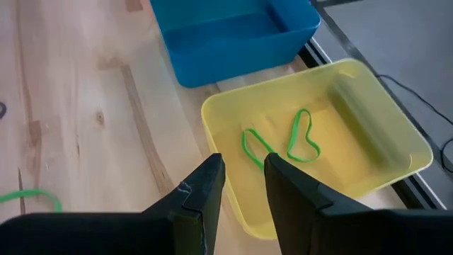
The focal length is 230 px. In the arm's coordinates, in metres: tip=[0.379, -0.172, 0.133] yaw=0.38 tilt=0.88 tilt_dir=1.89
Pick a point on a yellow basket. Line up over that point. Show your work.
Yellow basket: at (396, 142)
Going straight down, the gripper lands at: (226, 213)
Gap right in the picture ~ 0.169 m
Gap up in the picture ~ 0.061 m
Picture right, in the arm's axes = (cos(yaw), sin(yaw)) = (cos(0.38), sin(0.38)) = (0.929, 0.371)
Picture up, in the arm's axes = (-sin(yaw), cos(yaw)) = (-0.371, 0.929)
Move = gap right * picture right + gap up * picture up = 0.169 * (0.929, 0.371) + 0.061 * (-0.371, 0.929) = (0.134, 0.119) m
Target = tip + move = (0.379, -0.172) + (0.134, 0.119) = (0.513, -0.053) m
Length of the move = sqrt(0.134**2 + 0.119**2) = 0.179 m
Lined up to begin with (within 0.02 m)? 0.179 >= 0.02, so no
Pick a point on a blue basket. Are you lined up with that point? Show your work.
Blue basket: at (213, 50)
Going straight down, the gripper lands at: (226, 213)
Gap right in the picture ~ -0.018 m
Gap up in the picture ~ 0.146 m
Picture right, in the arm's axes = (cos(yaw), sin(yaw)) = (cos(0.38), sin(0.38)) = (0.929, 0.371)
Picture up, in the arm's axes = (-sin(yaw), cos(yaw)) = (-0.371, 0.929)
Move = gap right * picture right + gap up * picture up = -0.018 * (0.929, 0.371) + 0.146 * (-0.371, 0.929) = (-0.071, 0.129) m
Target = tip + move = (0.379, -0.172) + (-0.071, 0.129) = (0.308, -0.043) m
Length of the move = sqrt((-0.071)**2 + 0.129**2) = 0.147 m
Lined up (within 0.02 m)? 0.147 >= 0.02, so no
